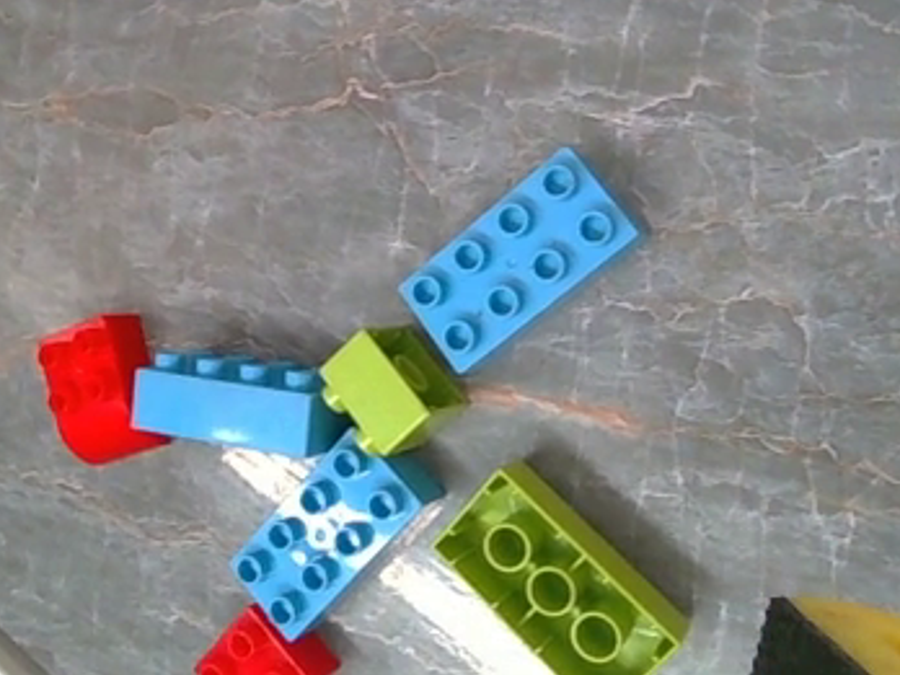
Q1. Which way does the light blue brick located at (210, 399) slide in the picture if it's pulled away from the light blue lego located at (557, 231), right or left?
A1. Left.

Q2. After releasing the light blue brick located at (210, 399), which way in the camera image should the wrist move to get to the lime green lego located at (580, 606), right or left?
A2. Right.

